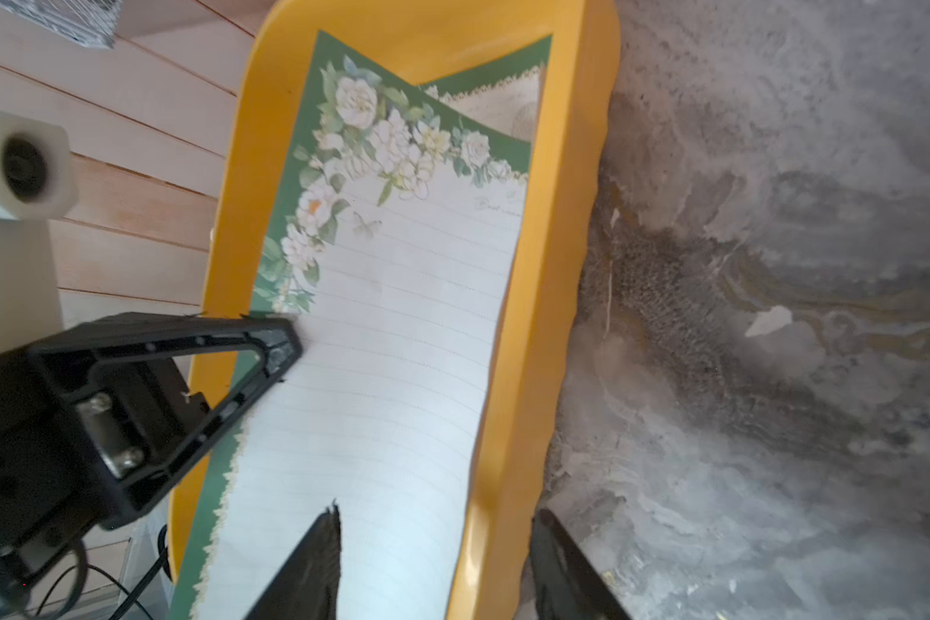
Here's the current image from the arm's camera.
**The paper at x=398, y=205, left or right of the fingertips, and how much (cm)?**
1.7 to the left

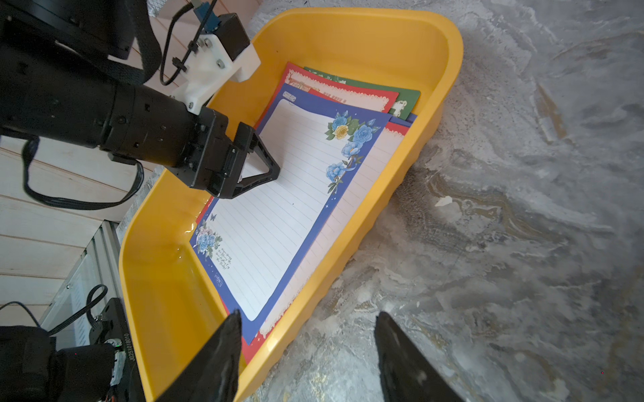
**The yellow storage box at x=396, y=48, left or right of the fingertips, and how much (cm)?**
7.6 to the right

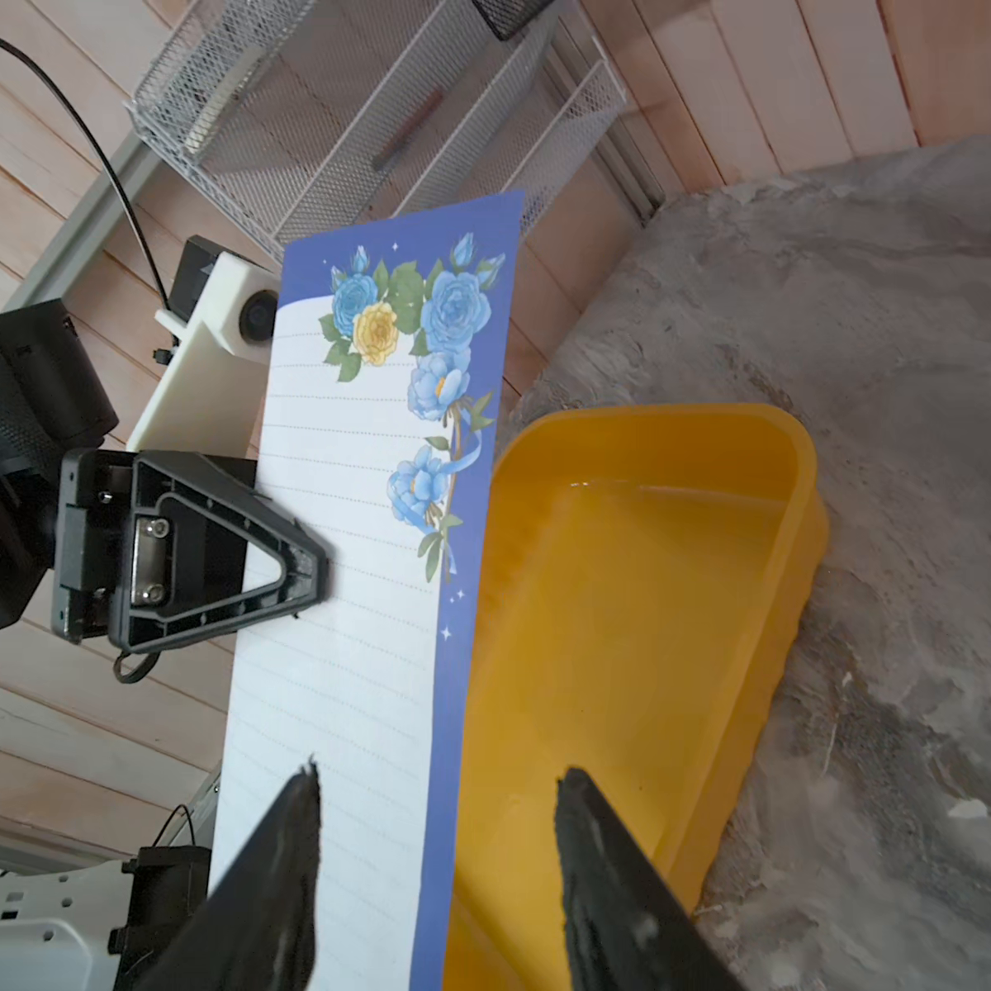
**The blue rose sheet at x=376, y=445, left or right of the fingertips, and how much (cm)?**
1.9 to the left

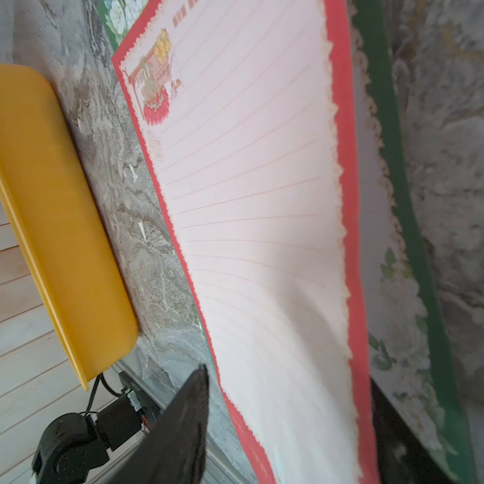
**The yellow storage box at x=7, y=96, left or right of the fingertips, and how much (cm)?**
25.6 to the left

